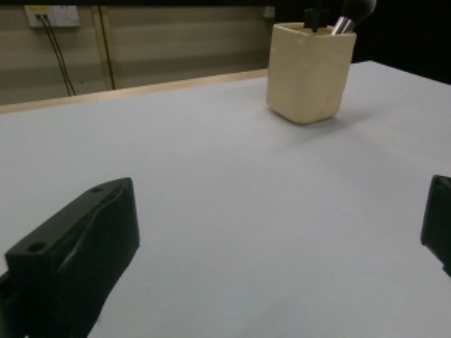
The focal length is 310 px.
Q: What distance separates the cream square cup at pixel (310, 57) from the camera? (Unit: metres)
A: It's roughly 0.337 metres from the lens.
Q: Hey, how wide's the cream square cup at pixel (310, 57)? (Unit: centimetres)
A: The cream square cup at pixel (310, 57): about 9.6 centimetres.
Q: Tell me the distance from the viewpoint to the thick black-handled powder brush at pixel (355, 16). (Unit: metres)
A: About 0.352 metres.
